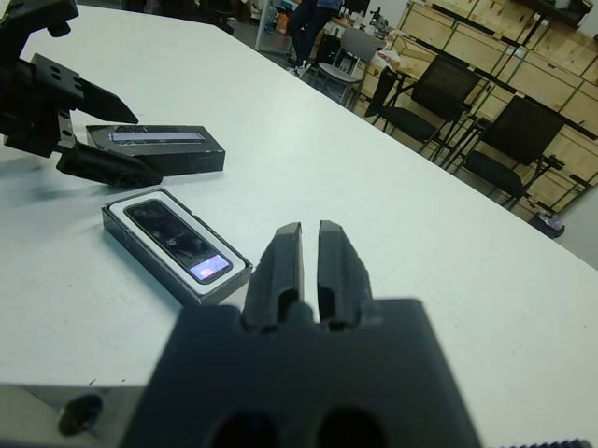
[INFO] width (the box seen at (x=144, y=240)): 5.2cm
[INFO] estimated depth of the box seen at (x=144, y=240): 18.7cm
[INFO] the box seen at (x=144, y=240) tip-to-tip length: 10.6cm
